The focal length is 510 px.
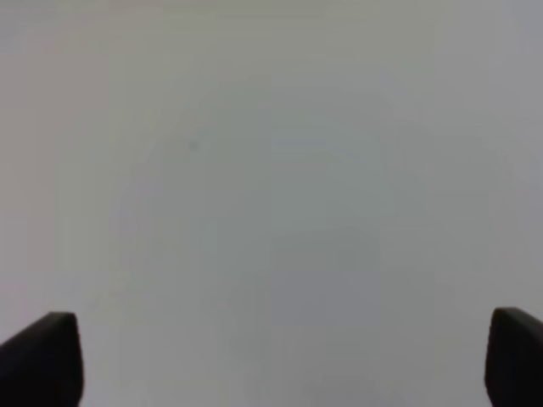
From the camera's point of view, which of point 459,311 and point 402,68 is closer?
point 459,311

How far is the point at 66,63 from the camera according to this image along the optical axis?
41.4cm

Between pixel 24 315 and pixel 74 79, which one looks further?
pixel 74 79

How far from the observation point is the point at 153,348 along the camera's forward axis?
346 millimetres

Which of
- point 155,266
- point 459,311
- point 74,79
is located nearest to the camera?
point 459,311

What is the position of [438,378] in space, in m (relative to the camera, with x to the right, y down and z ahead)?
(0.103, 0.105, 0.317)

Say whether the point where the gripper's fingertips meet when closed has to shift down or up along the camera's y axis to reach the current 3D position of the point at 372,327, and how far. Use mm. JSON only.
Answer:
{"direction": "down", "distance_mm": 47}

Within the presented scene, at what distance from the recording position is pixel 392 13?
38.6cm

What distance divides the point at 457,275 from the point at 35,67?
1.176ft

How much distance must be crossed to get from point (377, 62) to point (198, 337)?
23.5 centimetres

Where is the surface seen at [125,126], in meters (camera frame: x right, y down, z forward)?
(-0.110, -0.061, 0.392)

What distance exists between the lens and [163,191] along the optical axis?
14.73 inches

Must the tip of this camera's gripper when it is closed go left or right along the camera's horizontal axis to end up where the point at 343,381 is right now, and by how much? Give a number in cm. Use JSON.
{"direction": "right", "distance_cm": 4.1}

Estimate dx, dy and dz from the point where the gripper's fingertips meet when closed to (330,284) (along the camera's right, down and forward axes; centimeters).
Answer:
(3.6, 2.1, 22.1)

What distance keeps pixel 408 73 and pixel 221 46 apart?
0.143 m

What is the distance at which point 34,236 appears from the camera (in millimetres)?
379

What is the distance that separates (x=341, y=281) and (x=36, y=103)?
27.5 centimetres

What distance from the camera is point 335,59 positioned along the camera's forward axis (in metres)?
0.383

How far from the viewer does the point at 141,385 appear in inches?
13.40

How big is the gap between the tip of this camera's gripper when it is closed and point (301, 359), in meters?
0.223

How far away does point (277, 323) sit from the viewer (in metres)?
0.339

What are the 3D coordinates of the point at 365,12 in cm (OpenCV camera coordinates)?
(7.2, -14.7, 39.0)

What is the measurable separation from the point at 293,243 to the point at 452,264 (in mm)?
104

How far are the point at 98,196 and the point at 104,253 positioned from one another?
4.4 cm

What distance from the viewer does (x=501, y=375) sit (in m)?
0.114

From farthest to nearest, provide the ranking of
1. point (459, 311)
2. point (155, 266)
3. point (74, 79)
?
point (74, 79) > point (155, 266) > point (459, 311)

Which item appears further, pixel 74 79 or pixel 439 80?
pixel 74 79
